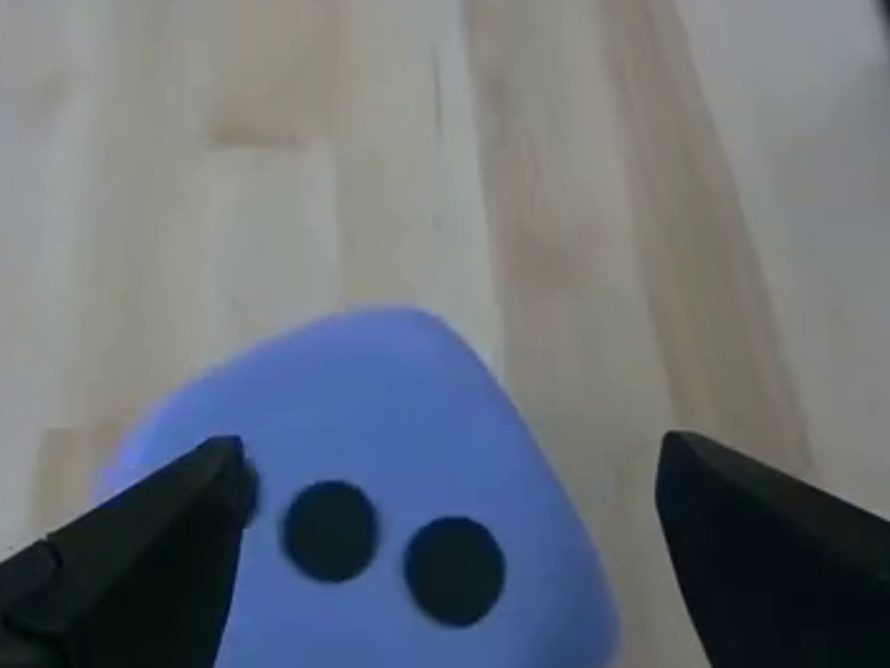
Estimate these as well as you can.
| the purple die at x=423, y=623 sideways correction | left: 0.004 meters |
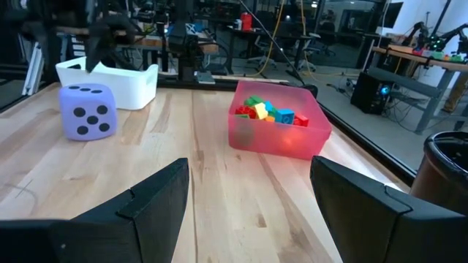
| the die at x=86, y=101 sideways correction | left: 0.249 meters |
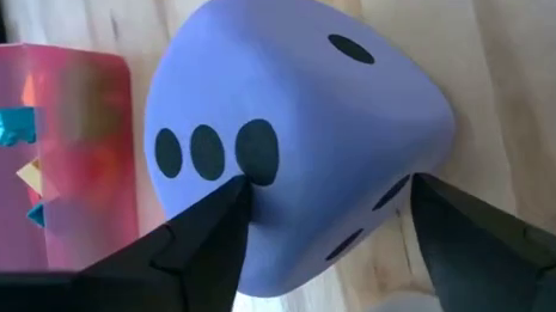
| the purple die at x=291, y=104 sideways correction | left: 0.012 meters |
